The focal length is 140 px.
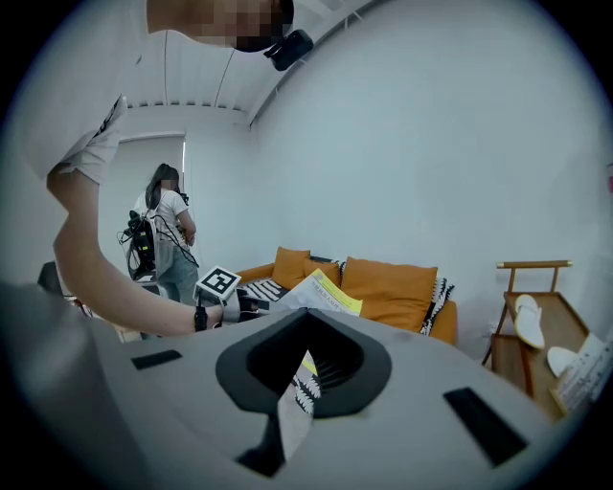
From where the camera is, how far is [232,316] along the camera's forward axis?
22.0 cm

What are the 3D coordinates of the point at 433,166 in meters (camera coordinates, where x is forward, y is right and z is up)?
(0.562, 0.650, 0.384)

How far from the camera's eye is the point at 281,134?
160.7 cm

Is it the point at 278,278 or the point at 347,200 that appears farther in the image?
the point at 278,278

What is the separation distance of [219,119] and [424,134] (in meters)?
2.62

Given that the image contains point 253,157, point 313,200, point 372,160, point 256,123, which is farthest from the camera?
point 253,157

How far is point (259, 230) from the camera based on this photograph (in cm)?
231.5

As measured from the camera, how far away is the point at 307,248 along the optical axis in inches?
57.10

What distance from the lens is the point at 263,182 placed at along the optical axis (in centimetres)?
207.5

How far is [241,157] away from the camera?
7.142 ft

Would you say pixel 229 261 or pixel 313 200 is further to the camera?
pixel 229 261

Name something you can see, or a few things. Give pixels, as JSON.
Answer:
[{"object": "held book", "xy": [326, 293]}]

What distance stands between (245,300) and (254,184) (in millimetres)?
2443

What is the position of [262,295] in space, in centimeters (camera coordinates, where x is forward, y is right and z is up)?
(118.3, -39.8, -48.7)

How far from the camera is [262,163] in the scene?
2.04 metres

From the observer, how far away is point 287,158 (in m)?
1.55

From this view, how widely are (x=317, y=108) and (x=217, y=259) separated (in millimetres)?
2253

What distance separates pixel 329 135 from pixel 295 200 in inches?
28.63
